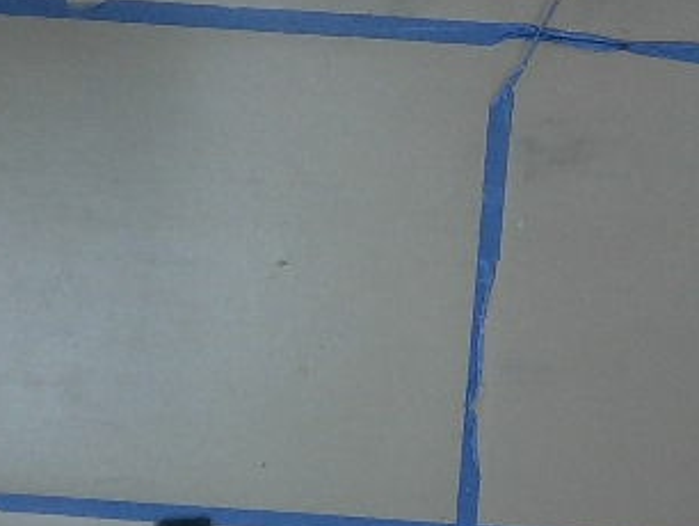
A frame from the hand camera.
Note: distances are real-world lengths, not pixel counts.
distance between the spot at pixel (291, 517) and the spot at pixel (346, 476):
3.4 cm
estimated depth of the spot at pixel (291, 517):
52.0 cm
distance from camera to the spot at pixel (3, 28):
46.2 cm
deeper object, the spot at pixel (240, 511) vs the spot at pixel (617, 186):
The spot at pixel (240, 511)
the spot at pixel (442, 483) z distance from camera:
50.6 cm
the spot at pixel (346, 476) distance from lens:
51.0 cm
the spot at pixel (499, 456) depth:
49.8 cm
